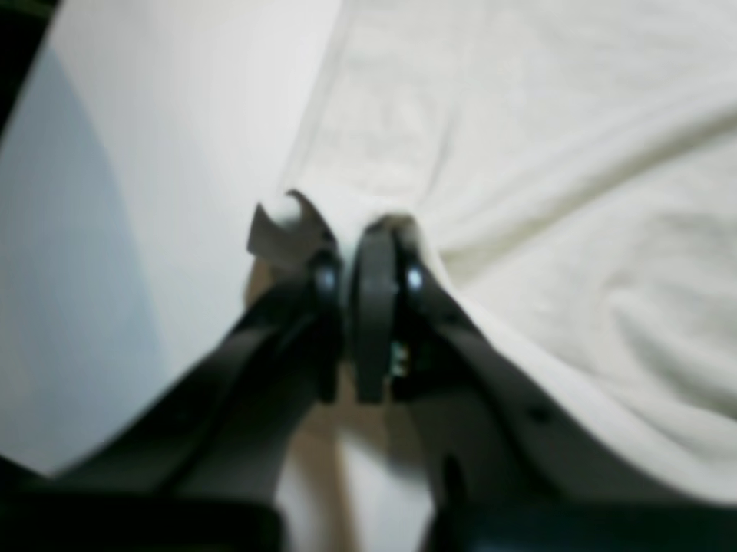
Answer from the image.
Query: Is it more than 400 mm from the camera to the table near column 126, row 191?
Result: No.
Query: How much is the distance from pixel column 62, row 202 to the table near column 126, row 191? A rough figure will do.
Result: 34 mm.
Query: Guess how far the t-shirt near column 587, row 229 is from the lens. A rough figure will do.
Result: 185 mm.
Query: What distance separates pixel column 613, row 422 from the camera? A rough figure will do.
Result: 175 mm.
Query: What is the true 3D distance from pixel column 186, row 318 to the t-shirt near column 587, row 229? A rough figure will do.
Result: 185 mm.
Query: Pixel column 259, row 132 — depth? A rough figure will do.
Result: 197 mm.
